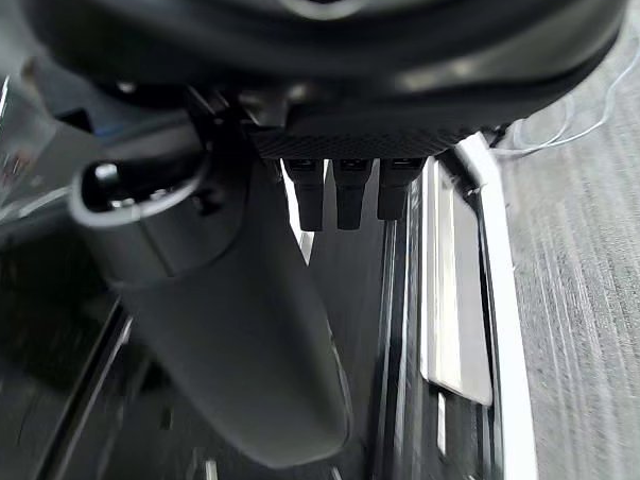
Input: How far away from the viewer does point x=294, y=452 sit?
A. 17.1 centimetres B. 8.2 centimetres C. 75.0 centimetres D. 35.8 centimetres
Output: B
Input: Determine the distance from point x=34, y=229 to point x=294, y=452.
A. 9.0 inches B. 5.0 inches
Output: B
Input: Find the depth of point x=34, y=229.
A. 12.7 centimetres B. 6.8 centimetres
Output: A
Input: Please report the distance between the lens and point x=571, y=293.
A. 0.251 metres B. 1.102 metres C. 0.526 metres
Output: C
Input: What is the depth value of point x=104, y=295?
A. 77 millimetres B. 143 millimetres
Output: B
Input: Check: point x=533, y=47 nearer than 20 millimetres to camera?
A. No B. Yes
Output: A
